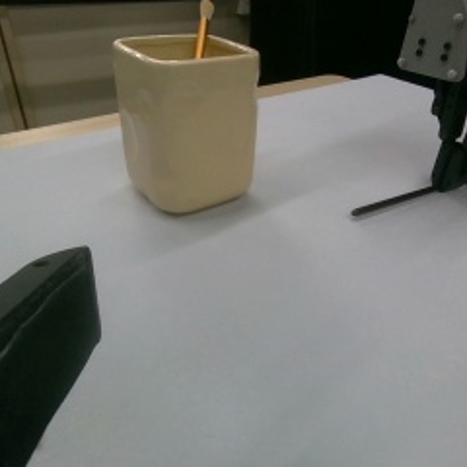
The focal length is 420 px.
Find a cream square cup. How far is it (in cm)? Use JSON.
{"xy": [187, 104], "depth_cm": 26.3}
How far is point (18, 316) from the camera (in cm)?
6.5
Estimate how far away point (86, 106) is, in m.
1.507
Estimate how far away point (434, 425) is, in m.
0.185
